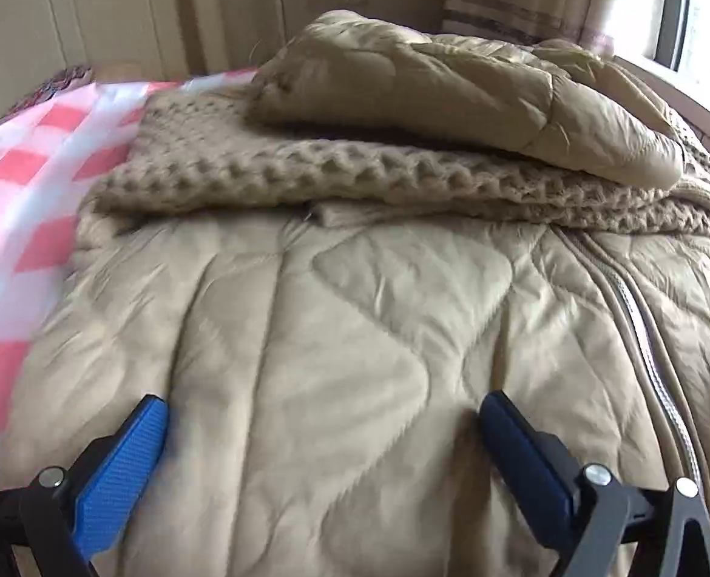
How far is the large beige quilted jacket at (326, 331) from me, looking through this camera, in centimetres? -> The camera is 12.2 cm from the large beige quilted jacket at (326, 331).
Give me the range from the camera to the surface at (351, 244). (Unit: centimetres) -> 14.9 cm or so.
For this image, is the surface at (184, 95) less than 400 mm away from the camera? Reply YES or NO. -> YES
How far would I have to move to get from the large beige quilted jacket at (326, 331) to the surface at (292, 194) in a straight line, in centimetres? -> My estimate is 6.4 cm.
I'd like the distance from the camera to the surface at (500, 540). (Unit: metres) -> Estimated at 0.080 m.
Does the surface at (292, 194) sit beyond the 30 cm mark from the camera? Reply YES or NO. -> NO
